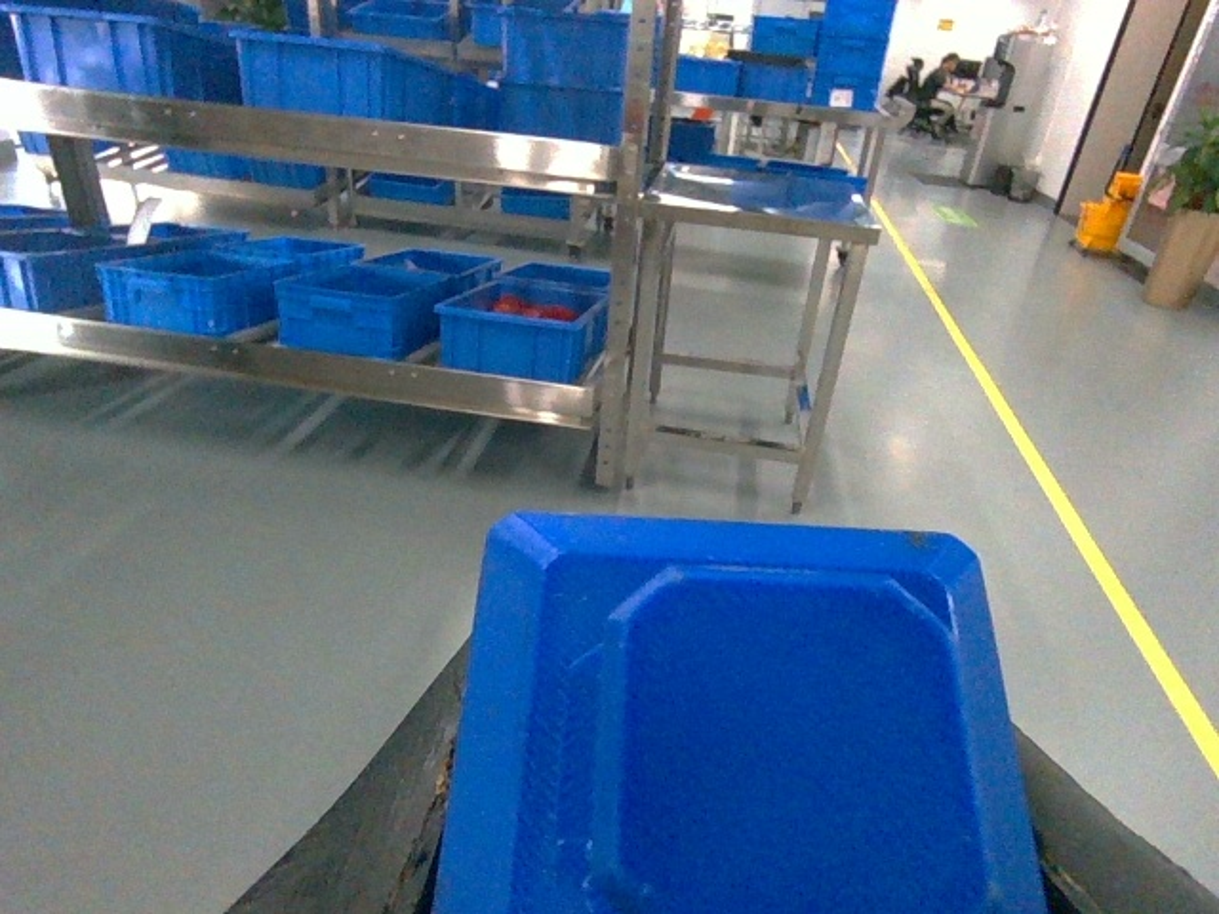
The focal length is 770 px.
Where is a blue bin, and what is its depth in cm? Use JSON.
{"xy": [768, 699], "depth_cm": 6.5}
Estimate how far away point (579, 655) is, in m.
0.065
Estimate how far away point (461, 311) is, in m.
1.821
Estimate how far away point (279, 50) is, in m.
1.616
